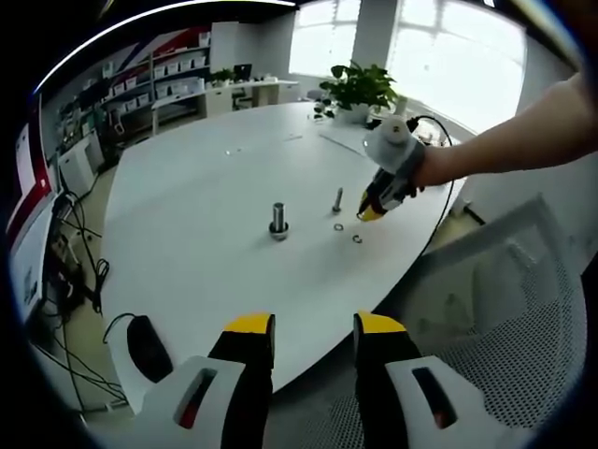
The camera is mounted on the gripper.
<question>is the point at [189, 274] behind the point at [211, 92] depth-wise
Return a boolean.</question>
<answer>False</answer>
<question>Can you tell how far the point at [283, 91] is from the camera? Roughly is fine.</question>
<answer>Approximately 2.8m</answer>
<question>Which has more distance from the camera: the point at [261, 75] or the point at [467, 210]?</question>
<answer>The point at [261, 75]</answer>
<question>Report the point-to-point distance between the point at [281, 340] and the point at [299, 196]. Roughly is fine.</question>
<answer>Approximately 0.3m</answer>
<question>From where this photo was taken, how far away is the point at [281, 340]? Roughly is fine.</question>
<answer>Approximately 0.2m</answer>
<question>Let me know the depth of the point at [299, 196]. Roughly is fine.</question>
<answer>Approximately 0.4m</answer>
<question>Tell me the distance between the point at [261, 75] and the point at [189, 274]. Roughly is fine.</question>
<answer>Approximately 4.4m</answer>
